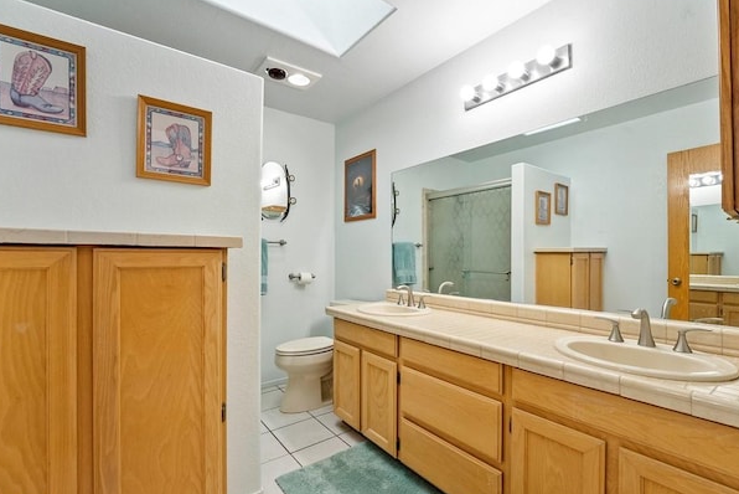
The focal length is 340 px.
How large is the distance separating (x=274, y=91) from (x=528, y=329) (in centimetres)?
247

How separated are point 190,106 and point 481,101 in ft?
5.14

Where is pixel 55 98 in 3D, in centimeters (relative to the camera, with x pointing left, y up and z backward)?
(103, 49, -115)

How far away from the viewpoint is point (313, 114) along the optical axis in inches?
123

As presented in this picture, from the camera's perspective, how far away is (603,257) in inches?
62.4

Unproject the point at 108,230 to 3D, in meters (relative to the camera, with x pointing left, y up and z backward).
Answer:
(0.94, 0.06, -1.24)

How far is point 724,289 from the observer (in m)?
1.24

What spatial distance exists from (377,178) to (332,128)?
91cm

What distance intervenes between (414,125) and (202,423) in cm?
222

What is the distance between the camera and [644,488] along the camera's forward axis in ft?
2.98

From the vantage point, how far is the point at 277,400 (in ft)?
8.87

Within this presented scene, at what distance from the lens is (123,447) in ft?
3.20

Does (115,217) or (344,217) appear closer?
(115,217)

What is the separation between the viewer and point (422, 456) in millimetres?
1582

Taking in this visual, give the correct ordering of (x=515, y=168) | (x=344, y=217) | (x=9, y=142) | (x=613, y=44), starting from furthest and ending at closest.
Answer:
(x=344, y=217) → (x=515, y=168) → (x=613, y=44) → (x=9, y=142)

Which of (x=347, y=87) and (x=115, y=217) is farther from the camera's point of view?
(x=347, y=87)

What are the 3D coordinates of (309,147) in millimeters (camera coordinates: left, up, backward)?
(565, 947, -3228)

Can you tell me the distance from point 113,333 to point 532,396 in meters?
1.35

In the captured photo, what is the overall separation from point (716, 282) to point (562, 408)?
83 centimetres

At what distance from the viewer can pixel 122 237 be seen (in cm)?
97

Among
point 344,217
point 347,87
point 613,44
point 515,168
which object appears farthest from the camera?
point 344,217

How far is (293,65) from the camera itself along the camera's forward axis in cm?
230

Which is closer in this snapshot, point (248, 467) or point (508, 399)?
point (508, 399)
